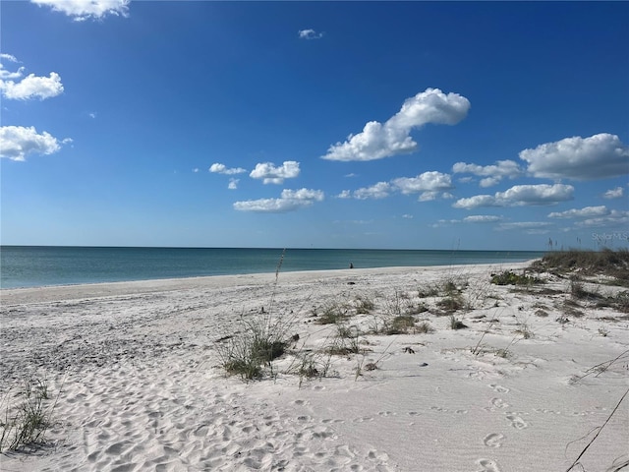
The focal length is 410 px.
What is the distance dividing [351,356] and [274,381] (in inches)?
49.5

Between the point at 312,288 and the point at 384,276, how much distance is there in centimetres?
735

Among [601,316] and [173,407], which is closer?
[173,407]

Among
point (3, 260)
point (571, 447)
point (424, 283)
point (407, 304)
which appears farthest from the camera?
point (3, 260)

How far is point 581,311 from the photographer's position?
28.3 feet

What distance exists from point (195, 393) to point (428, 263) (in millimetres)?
53749

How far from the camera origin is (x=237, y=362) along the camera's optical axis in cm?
537

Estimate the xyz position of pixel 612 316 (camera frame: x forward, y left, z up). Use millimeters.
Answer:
(8156, -5948, -1597)

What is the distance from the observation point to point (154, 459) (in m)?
3.26

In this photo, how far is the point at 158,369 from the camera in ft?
19.6

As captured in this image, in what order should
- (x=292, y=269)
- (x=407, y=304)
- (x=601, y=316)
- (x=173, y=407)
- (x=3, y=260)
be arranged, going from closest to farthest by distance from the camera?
(x=173, y=407), (x=601, y=316), (x=407, y=304), (x=292, y=269), (x=3, y=260)

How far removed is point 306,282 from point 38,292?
11.9 m

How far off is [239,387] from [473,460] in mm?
2787

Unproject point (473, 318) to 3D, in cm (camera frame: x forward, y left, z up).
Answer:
(823, -320, -165)

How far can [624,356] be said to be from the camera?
547 cm

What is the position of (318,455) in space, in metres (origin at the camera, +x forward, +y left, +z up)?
(3.23, -0.03, -1.73)

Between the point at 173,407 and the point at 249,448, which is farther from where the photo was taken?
the point at 173,407

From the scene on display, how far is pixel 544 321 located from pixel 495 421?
5.09 metres

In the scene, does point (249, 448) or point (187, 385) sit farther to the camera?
point (187, 385)

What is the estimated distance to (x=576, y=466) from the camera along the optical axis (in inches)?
113

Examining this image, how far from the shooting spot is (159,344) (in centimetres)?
770

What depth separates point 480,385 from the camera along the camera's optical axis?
14.8 ft

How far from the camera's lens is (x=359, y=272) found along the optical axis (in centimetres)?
2870
